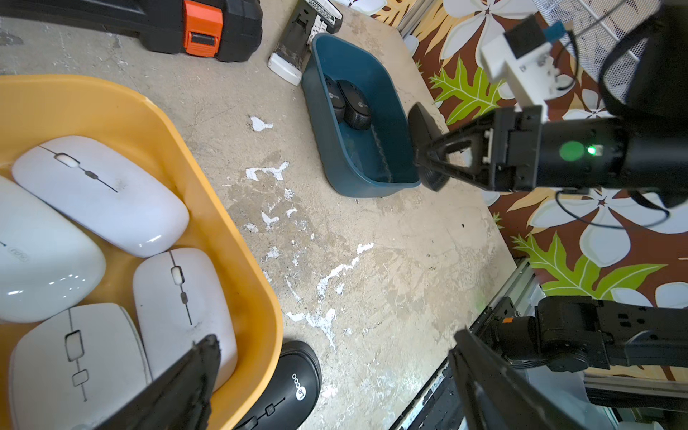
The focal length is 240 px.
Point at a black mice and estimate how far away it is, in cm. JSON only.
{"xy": [357, 112], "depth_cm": 40.3}
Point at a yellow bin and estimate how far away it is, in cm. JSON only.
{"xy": [127, 115], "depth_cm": 19.6}
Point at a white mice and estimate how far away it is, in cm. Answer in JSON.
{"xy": [72, 172], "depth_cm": 17.6}
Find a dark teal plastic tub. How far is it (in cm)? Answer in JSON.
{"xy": [366, 158], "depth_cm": 41.8}
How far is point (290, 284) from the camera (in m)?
0.268
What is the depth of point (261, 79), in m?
0.350
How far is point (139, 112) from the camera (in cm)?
19.2
